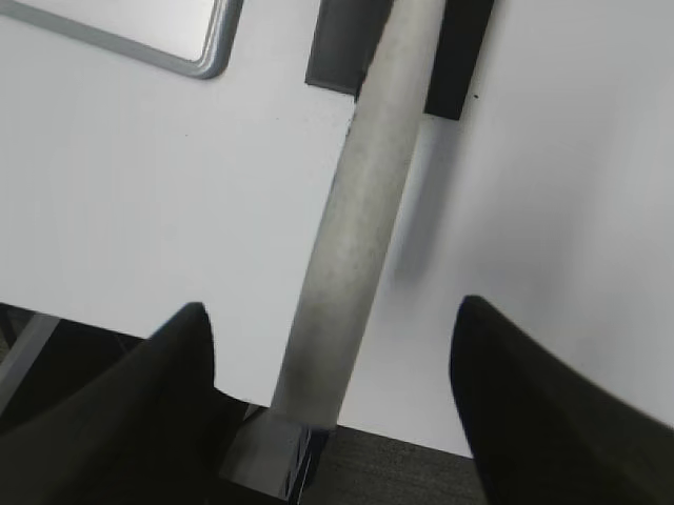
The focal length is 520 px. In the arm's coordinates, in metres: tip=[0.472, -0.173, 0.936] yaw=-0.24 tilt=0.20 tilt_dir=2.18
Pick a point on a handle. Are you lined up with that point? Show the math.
Handle: at (354, 225)
Where the gripper would land: (336, 333)
Offset right in the image ≈ 0.004 m
Offset up in the image ≈ 0.026 m
Image right, in the arm's axes = (cos(yaw), sin(yaw)) = (cos(-0.24), sin(-0.24)) = (0.971, -0.238)
Image up, in the arm's axes = (-sin(yaw), cos(yaw)) = (0.238, 0.971)
Move = offset right × image right + offset up × image up = 0.004 × (0.971, -0.238) + 0.026 × (0.238, 0.971) = (0.010, 0.024) m
Target = tip + move = (0.472, -0.173) + (0.010, 0.024) = (0.482, -0.149) m
Length of the move = √(0.010² + 0.024²) = 0.026 m
Lined up (within 0.02 m)? 0.026 ≥ 0.02, so no
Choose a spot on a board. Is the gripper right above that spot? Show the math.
Board: at (199, 58)
Where the gripper would land: (336, 333)
Offset right in the image ≈ -0.085 m
Offset up in the image ≈ 0.067 m
Image right, in the arm's axes = (cos(yaw), sin(yaw)) = (cos(-0.24), sin(-0.24)) = (0.971, -0.238)
Image up, in the arm's axes = (-sin(yaw), cos(yaw)) = (0.238, 0.971)
Move = offset right × image right + offset up × image up = -0.085 × (0.971, -0.238) + 0.067 × (0.238, 0.971) = (-0.067, 0.085) m
Target = tip + move = (0.472, -0.173) + (-0.067, 0.085) = (0.405, -0.088) m
Length of the move = √((-0.067)² + 0.085²) = 0.108 m
Lined up (within 0.02 m)? 0.108 ≥ 0.02, so no
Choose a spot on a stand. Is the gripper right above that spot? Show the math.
Stand: at (348, 41)
Where the gripper would land: (336, 333)
Offset right in the image ≈ -0.013 m, after correcting for the viewing angle (in raw pixels, the point is right of the landing spot)
Offset up in the image ≈ 0.075 m
Image right, in the arm's axes = (cos(yaw), sin(yaw)) = (cos(-0.24), sin(-0.24)) = (0.971, -0.238)
Image up, in the arm's axes = (-sin(yaw), cos(yaw)) = (0.238, 0.971)
Move = offset right × image right + offset up × image up = -0.013 × (0.971, -0.238) + 0.075 × (0.238, 0.971) = (0.005, 0.076) m
Target = tip + move = (0.472, -0.173) + (0.005, 0.076) = (0.477, -0.097) m
Length of the move = √(0.005² + 0.076²) = 0.076 m
Lined up (within 0.02 m)? 0.076 ≥ 0.02, so no
